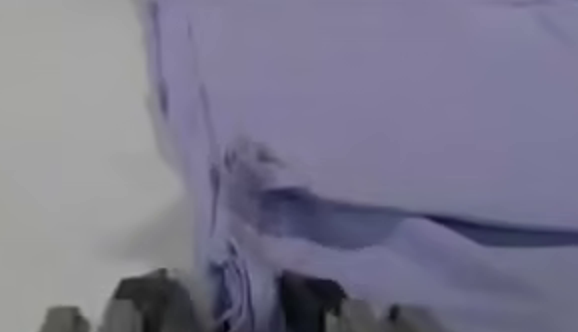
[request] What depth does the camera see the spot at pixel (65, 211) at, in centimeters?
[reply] 27.1 centimeters.
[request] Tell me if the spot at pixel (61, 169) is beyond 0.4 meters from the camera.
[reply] No.
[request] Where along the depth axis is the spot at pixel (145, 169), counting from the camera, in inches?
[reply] 11.8 inches.
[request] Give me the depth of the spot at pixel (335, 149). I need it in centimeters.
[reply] 32.4 centimeters.
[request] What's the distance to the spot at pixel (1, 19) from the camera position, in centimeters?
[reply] 38.2 centimeters.
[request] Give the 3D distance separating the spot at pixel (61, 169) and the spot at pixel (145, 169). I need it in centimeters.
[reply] 3.9 centimeters.
